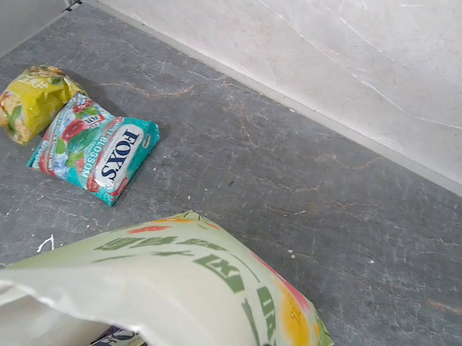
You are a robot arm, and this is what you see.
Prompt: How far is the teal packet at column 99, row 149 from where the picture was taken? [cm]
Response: Approximately 38.8 cm

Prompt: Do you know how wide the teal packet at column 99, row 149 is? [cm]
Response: Approximately 14.0 cm

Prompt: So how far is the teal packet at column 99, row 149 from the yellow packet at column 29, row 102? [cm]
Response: Approximately 12.5 cm

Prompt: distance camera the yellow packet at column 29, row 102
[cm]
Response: Approximately 39.7 cm

